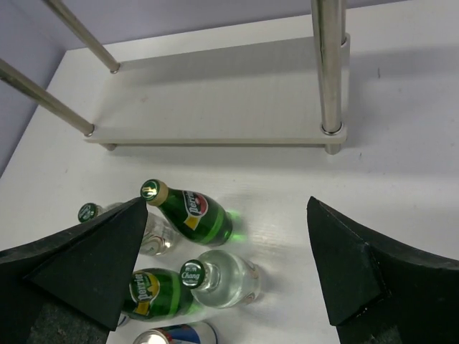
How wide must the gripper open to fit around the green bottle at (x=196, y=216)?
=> 53 mm
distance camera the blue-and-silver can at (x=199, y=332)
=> 347 mm
